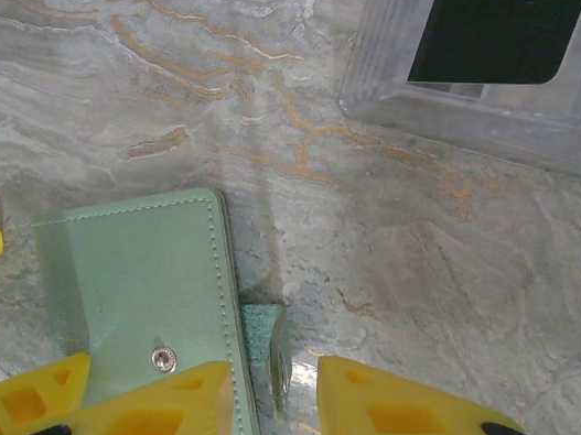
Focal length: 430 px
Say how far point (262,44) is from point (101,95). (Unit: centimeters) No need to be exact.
6 centimetres

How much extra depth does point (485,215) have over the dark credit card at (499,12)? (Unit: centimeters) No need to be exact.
4 centimetres

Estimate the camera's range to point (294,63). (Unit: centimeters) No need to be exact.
14 centimetres

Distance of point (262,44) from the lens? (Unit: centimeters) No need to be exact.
14 centimetres

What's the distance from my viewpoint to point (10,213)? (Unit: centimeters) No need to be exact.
17 centimetres

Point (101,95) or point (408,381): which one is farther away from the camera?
point (101,95)

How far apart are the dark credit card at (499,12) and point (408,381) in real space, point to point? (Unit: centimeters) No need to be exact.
7 centimetres

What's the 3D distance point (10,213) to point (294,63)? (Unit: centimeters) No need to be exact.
13 centimetres

